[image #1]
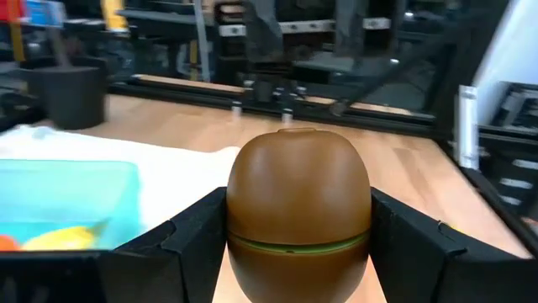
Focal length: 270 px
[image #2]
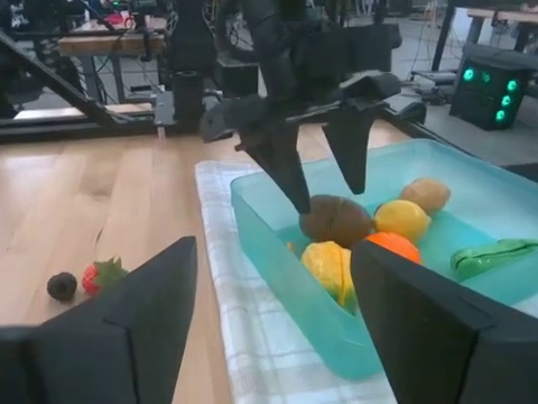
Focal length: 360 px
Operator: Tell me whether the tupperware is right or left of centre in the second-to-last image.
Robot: left
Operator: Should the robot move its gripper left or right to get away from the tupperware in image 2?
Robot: left
